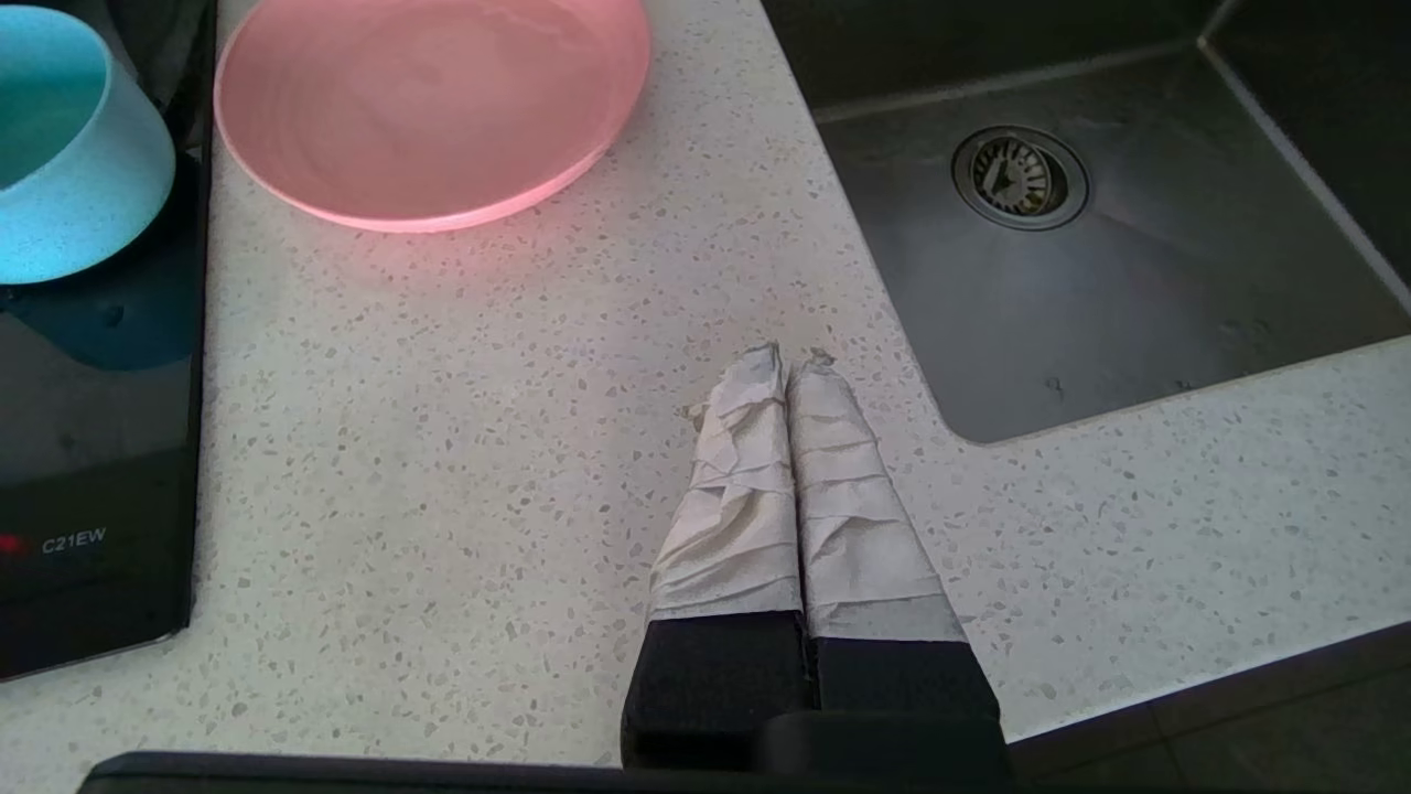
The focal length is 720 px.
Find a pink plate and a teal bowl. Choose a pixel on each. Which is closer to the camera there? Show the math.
Pink plate: at (430, 105), depth ≈ 36.2 cm
Teal bowl: at (66, 165), depth ≈ 28.0 cm
Depths: 28.0 < 36.2
Answer: teal bowl
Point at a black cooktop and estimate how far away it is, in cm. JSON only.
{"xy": [100, 463], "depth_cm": 27.5}
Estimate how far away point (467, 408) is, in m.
0.288
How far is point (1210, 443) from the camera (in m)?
0.283
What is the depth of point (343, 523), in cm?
26.7
